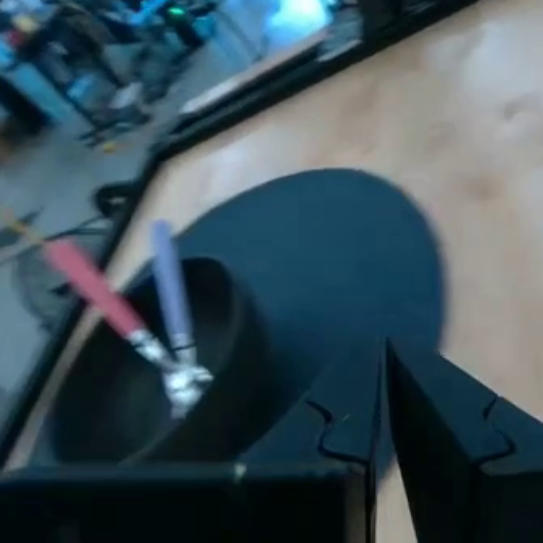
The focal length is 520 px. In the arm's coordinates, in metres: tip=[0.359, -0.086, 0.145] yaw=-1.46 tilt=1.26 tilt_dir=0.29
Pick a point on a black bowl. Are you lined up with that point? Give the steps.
Black bowl: pixel (115, 427)
Going straight down, the gripper lands: below the image
Gap right in the image ≈ -0.226 m
Gap up in the image ≈ 0.109 m
Image right, in the arm's axes = (cos(yaw), sin(yaw)) = (cos(-1.46), sin(-1.46)) = (0.111, -0.994)
Image up, in the arm's axes = (-sin(yaw), cos(yaw)) = (0.994, 0.111)
Move = gap right × image right + gap up × image up = -0.226 × (0.111, -0.994) + 0.109 × (0.994, 0.111) = (0.083, 0.237) m
New position = tip + move = (0.359, -0.086) + (0.083, 0.237) = (0.442, 0.151) m
Length of the move = √(0.083² + 0.237²) = 0.251 m
Lined up (within 0.02 m)? 0.251 ≥ 0.02, so no
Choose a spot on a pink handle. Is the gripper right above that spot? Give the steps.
Pink handle: pixel (63, 253)
Going straight down, the gripper lands: below the image
Gap right in the image ≈ -0.236 m
Gap up in the image ≈ 0.200 m
Image right, in the arm's axes = (cos(yaw), sin(yaw)) = (cos(-1.46), sin(-1.46)) = (0.111, -0.994)
Image up, in the arm's axes = (-sin(yaw), cos(yaw)) = (0.994, 0.111)
Move = gap right × image right + gap up × image up = -0.236 × (0.111, -0.994) + 0.200 × (0.994, 0.111) = (0.173, 0.257) m
New position = tip + move = (0.359, -0.086) + (0.173, 0.257) = (0.532, 0.171) m
Length of the move = √(0.173² + 0.257²) = 0.310 m
Lined up (within 0.02 m)? 0.310 ≥ 0.02, so no
